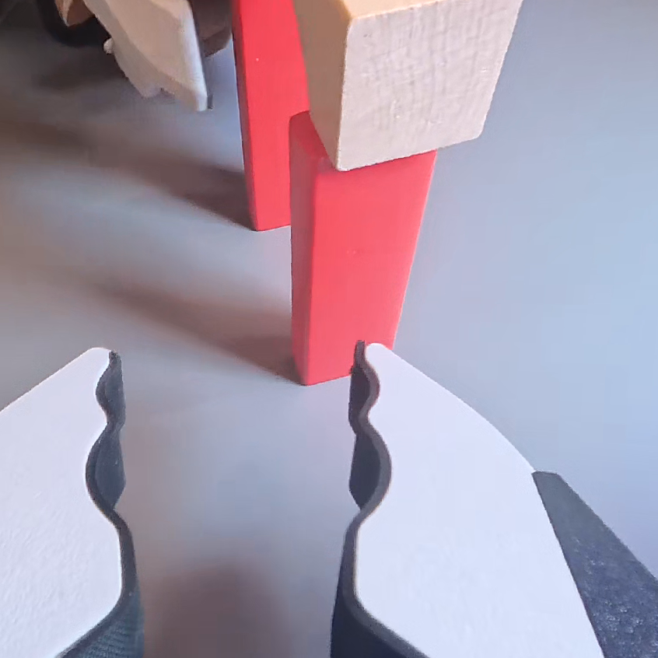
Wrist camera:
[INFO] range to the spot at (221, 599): 16 cm
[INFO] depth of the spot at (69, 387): 11 cm
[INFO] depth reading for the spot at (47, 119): 28 cm
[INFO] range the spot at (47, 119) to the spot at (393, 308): 19 cm
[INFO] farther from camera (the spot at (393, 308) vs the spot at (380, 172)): the spot at (393, 308)
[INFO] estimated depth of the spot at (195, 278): 23 cm
